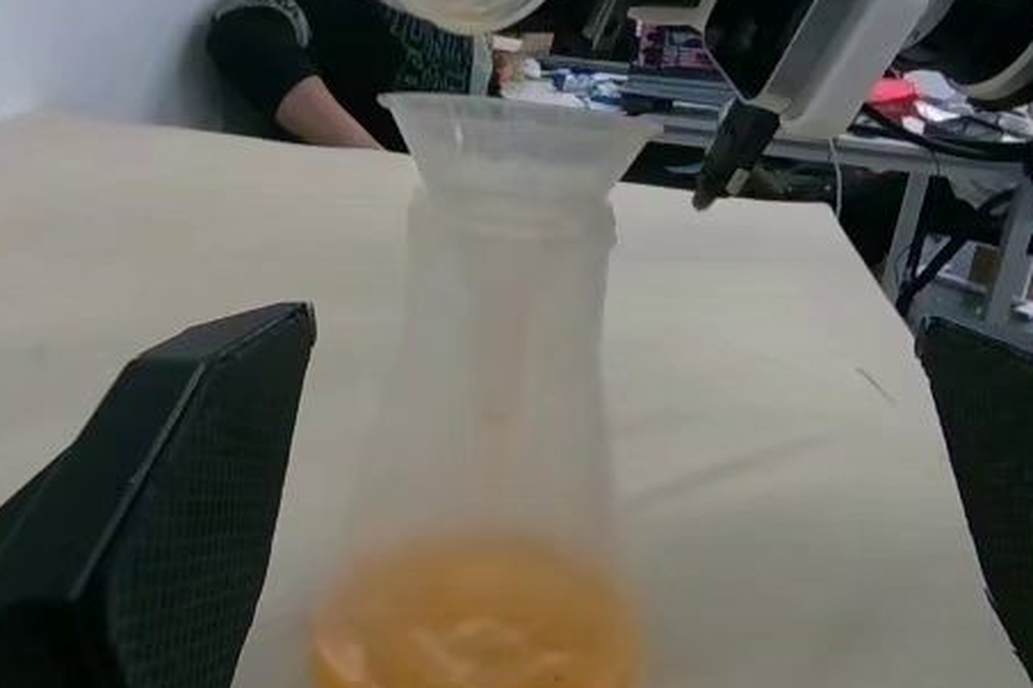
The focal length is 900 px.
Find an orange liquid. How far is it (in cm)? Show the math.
Location: (470, 650)
Edges: (313, 651), (635, 651)
Apparent span = 635 - 313 = 322 px
Physical span ≈ 8.4 cm
Distance = focal length · physical span / apparent span = 900 · 8.4 / 322 = 23.5 cm
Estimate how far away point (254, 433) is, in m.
0.080
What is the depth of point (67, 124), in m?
0.809
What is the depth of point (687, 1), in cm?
22.5
